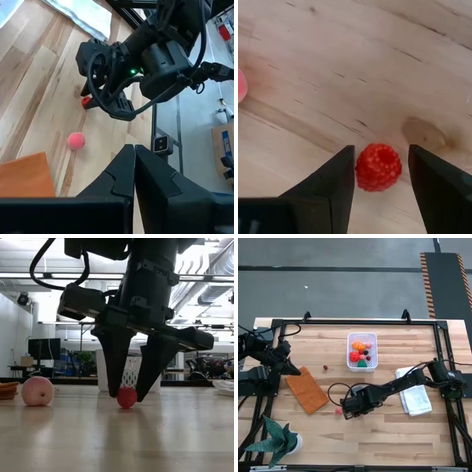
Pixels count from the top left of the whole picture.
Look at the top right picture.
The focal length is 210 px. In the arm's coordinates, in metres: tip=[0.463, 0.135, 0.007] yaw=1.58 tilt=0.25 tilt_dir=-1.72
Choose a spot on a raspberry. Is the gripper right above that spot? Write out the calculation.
Raspberry: pixel (378, 167)
Where the gripper would land: (385, 153)
Offset right in the image: about -0.002 m
Offset up in the image: about -0.003 m
Image right, in the arm's axes = (cos(yaw), sin(yaw)) = (cos(1.58), sin(1.58)) = (-0.009, 1.000)
Image up, in the arm's axes = (-sin(yaw), cos(yaw)) = (-1.000, -0.009)
Move = offset right * image right + offset up * image up = -0.002 * (-0.009, 1.000) + (-0.003) * (-1.000, -0.009) = (0.003, -0.002) m
Target = tip + move = (0.463, 0.135) + (0.003, -0.002) = (0.466, 0.133) m
Length of the move = sqrt(0.003^2 + (-0.002)^2) = 0.004 m
Lined up (within 0.02 m)? 0.004 < 0.02, so yes
